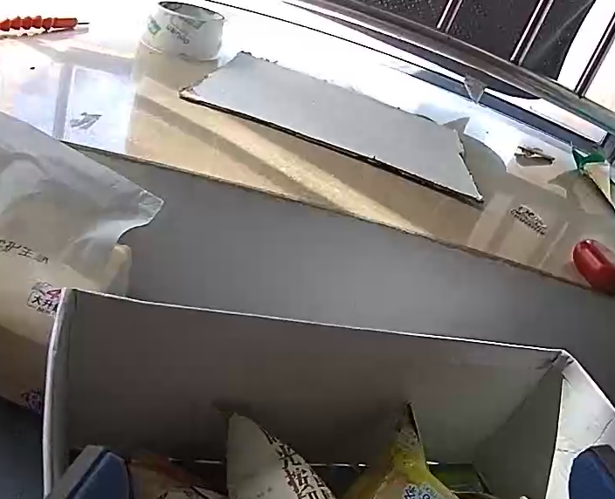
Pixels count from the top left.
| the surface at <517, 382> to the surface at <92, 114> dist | 347 millimetres |
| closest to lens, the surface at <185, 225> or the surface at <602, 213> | The surface at <185, 225> |
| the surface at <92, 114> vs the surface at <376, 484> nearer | The surface at <376, 484> |
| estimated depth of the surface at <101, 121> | 362 millimetres |
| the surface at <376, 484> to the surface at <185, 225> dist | 205 millimetres |
